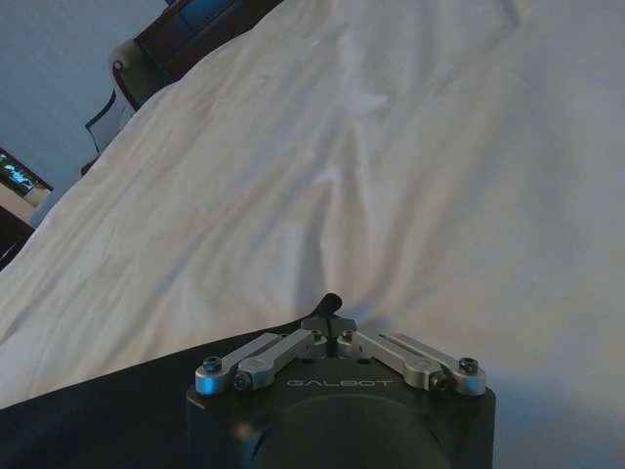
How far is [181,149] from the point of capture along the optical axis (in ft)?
2.158

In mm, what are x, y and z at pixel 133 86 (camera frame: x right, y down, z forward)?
(-1274, -1108, 2769)

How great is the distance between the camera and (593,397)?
0.125 m

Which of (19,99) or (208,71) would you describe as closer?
(208,71)

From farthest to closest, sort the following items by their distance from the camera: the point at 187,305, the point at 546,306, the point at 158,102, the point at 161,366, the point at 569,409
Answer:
1. the point at 158,102
2. the point at 187,305
3. the point at 161,366
4. the point at 546,306
5. the point at 569,409

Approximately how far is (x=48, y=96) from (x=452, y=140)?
13.960 ft

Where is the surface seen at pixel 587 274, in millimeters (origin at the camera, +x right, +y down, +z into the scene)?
(110, 14, 150)

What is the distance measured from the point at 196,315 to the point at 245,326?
0.059 metres

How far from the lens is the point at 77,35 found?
3.150 metres

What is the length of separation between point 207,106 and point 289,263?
604 millimetres

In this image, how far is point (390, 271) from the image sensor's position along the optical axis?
0.222m

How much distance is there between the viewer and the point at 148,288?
0.369 m

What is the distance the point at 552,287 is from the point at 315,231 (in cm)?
16.9

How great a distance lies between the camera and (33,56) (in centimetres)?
326.0

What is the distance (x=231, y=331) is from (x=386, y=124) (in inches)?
8.33

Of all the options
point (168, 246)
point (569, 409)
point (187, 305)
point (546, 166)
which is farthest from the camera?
point (168, 246)

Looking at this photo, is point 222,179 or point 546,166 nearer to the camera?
point 546,166

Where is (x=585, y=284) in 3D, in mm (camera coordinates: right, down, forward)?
(108, 18, 148)

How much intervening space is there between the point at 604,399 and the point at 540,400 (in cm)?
1.9

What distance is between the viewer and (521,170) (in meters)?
0.200

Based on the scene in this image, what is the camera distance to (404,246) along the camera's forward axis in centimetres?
22.4

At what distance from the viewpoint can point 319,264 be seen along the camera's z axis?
266 mm

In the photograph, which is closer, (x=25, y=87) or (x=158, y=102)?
(x=158, y=102)
